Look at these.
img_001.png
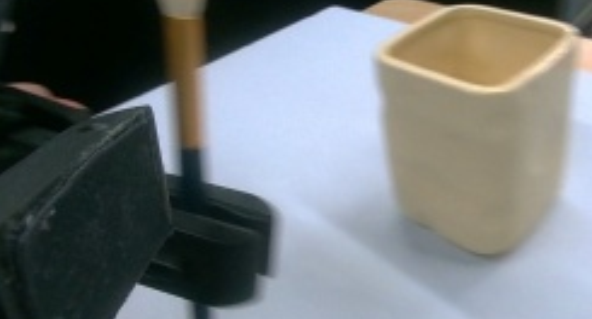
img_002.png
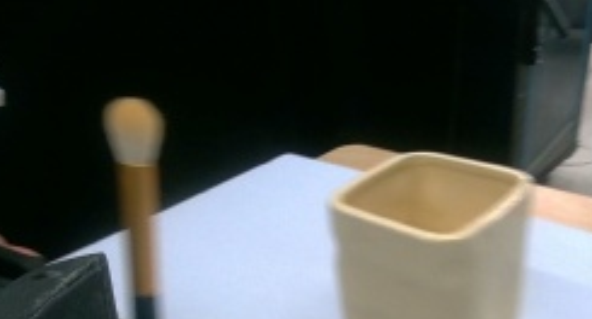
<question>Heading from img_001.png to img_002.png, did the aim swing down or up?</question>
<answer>up</answer>
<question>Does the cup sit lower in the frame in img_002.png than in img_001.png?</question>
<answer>yes</answer>
